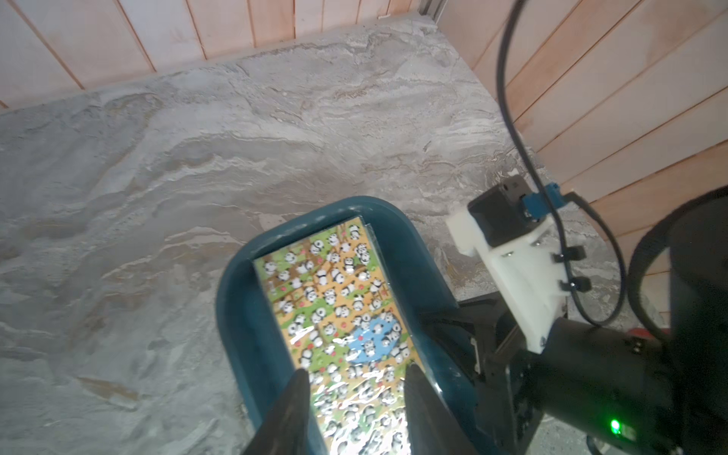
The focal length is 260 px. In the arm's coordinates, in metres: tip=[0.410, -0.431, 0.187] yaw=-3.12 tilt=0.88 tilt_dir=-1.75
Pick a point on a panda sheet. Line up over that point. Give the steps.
Panda sheet: pixel (334, 295)
Going straight down, the gripper lands at: (325, 359)
Gap right in the image ≈ 0.005 m
Gap up in the image ≈ 0.044 m
Image right, in the arm's axes = (cos(yaw), sin(yaw)) = (cos(-3.12), sin(-3.12)) = (-1.000, -0.022)
Image up, in the arm's axes = (-sin(yaw), cos(yaw)) = (0.022, -1.000)
Move = gap right · image right + gap up · image up = 0.005 · (-1.000, -0.022) + 0.044 · (0.022, -1.000) = (-0.004, -0.044) m
Target = tip + move = (0.410, -0.431) + (-0.004, -0.044) = (0.406, -0.475) m
Distance to move = √((-0.004)² + (-0.044)²) = 0.044 m
Lined up before the move (within 0.02 m)? 0.044 ≥ 0.02, so no
